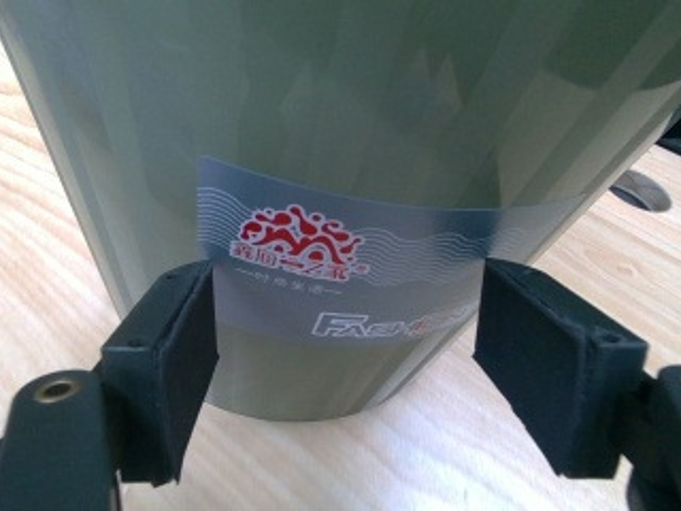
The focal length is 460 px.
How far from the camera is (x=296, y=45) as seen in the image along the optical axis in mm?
68

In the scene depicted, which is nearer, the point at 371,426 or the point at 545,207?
the point at 545,207

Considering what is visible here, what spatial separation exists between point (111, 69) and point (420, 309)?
8.2 centimetres

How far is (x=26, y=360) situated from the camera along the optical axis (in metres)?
0.166

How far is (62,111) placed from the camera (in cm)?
9.1

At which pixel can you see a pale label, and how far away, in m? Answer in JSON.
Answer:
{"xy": [335, 265], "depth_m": 0.103}

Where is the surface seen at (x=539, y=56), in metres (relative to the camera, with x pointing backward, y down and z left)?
(-0.071, -0.029, -0.029)

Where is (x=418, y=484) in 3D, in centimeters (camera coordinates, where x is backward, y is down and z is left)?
(-17.1, 8.4, -2.8)

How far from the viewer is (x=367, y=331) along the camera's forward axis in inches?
4.97

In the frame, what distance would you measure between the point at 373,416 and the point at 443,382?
37mm

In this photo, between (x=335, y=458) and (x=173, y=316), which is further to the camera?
(x=335, y=458)

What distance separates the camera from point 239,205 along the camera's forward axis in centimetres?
9.4

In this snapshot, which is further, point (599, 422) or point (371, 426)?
point (371, 426)

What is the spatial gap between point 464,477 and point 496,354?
0.106 metres

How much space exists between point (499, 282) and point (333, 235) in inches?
1.32

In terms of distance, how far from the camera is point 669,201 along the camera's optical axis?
343mm

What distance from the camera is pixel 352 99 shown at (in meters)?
0.074

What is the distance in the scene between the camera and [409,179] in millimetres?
87
